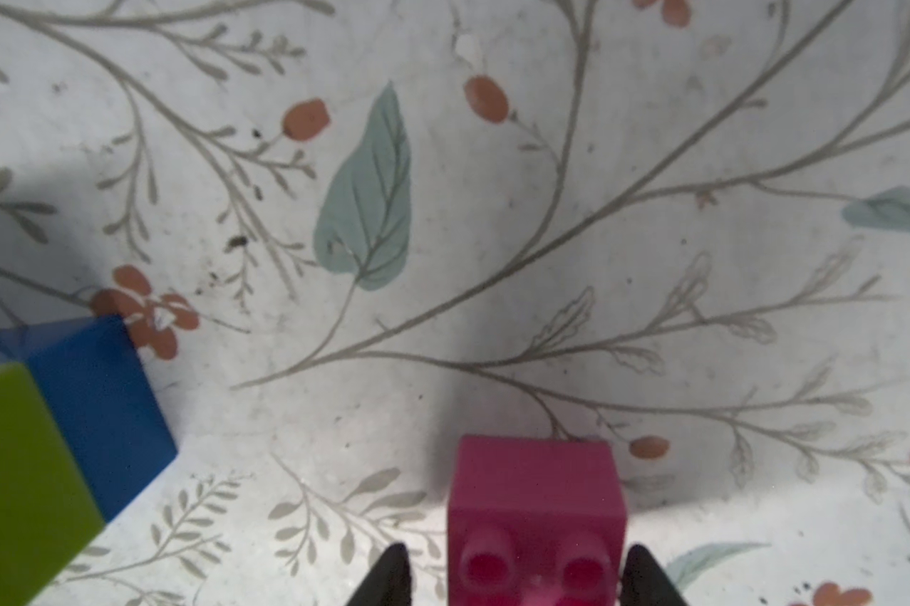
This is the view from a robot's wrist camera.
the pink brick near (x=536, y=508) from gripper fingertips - 0.8in
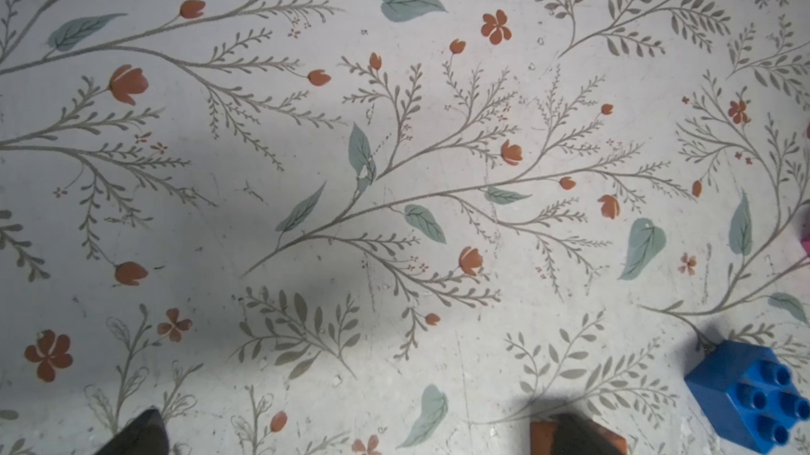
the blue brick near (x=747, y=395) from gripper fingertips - 6.9in
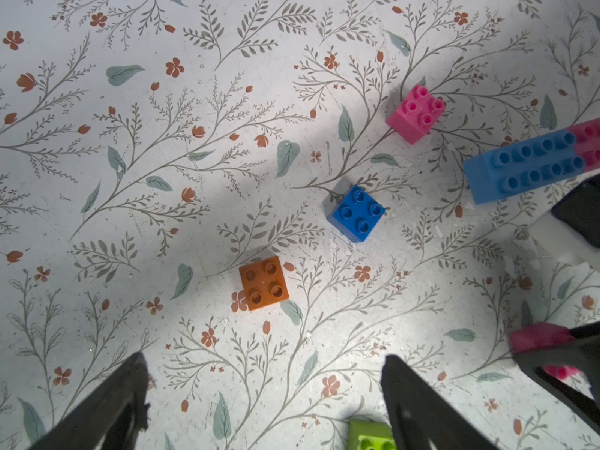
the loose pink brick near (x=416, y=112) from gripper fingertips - 8.6in
